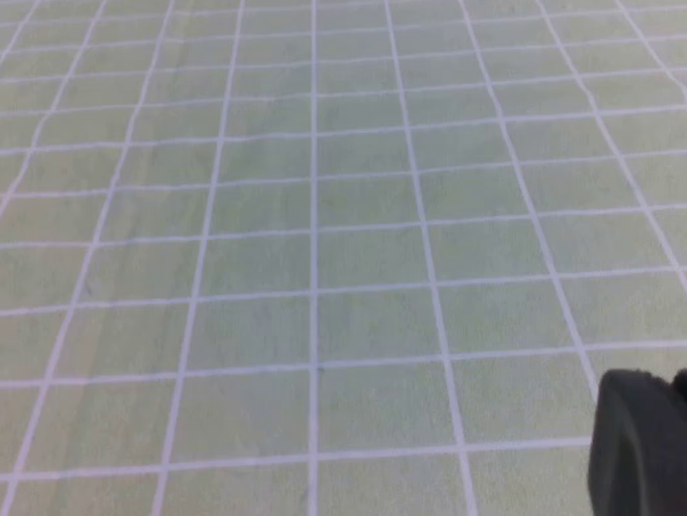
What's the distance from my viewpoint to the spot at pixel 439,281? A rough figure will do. That's 33 cm.
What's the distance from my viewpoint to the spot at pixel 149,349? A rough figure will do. That's 31 cm.
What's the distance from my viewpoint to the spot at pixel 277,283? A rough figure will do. That's 34 cm.
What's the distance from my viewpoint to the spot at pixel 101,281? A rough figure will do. That's 35 cm.
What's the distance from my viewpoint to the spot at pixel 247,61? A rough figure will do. That's 50 cm.
